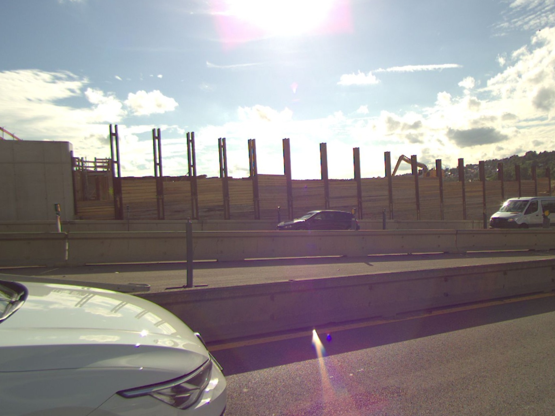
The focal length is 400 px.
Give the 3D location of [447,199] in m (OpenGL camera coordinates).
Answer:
(15.32, 0.73, -34.81)

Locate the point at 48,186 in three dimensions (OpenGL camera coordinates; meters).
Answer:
(-11.65, 1.07, -21.38)

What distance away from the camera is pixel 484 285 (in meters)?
6.60

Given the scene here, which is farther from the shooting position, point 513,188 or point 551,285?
point 513,188

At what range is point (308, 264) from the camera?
10130mm

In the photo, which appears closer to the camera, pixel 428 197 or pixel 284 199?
pixel 284 199

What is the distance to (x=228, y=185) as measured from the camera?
25.1 m

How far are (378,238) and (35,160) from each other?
1783 cm

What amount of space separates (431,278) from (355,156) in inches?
968

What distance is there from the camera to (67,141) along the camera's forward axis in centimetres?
2215

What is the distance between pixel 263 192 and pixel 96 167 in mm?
20005

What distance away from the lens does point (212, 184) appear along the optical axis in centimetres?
2463

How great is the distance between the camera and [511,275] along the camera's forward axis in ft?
22.6

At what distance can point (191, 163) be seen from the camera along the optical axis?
945 inches

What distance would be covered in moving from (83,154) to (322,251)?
29.8 meters

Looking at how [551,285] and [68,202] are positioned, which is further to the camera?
[68,202]

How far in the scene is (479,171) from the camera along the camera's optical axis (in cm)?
3723

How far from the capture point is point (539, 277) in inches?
287

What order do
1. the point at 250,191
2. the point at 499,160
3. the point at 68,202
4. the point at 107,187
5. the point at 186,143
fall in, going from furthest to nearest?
the point at 499,160, the point at 107,187, the point at 250,191, the point at 186,143, the point at 68,202

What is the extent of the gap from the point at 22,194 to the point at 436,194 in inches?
1172

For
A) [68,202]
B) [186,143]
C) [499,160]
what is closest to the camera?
[68,202]

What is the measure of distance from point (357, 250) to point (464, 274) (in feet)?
20.1

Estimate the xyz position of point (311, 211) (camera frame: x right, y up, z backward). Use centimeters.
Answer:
(242, -20, -2795)
